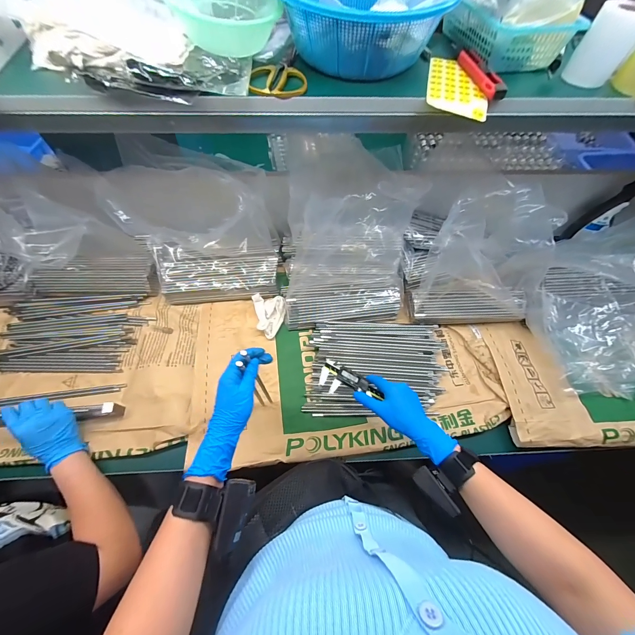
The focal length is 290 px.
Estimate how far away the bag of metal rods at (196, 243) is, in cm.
66.5
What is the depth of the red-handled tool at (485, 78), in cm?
45.9
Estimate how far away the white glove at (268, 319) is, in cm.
73.6
